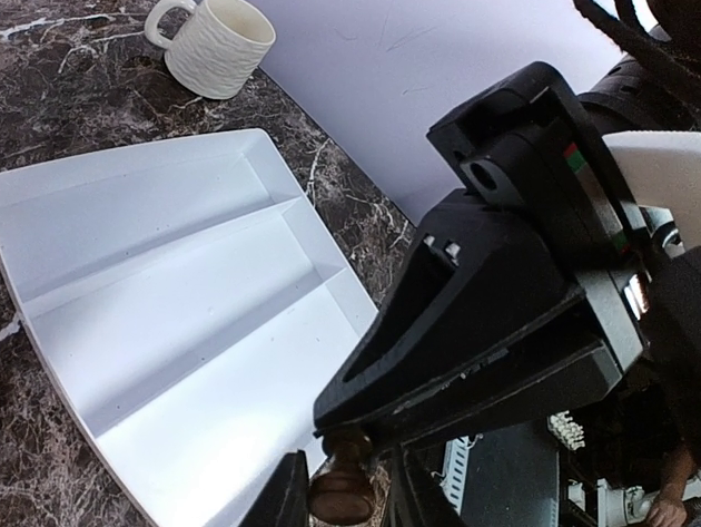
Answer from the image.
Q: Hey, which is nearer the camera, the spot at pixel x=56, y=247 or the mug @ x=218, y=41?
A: It's the spot at pixel x=56, y=247.
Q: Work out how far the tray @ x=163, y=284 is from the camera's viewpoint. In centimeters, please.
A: 25.1 centimeters, roughly.
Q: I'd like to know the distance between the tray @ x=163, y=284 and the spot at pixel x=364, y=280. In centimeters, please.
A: Straight line: 23.3 centimeters.
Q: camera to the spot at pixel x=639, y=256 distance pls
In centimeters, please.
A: 7.7 centimeters or so.
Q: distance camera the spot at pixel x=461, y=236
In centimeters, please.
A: About 9.5 centimeters.
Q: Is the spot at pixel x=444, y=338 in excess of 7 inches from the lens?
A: no
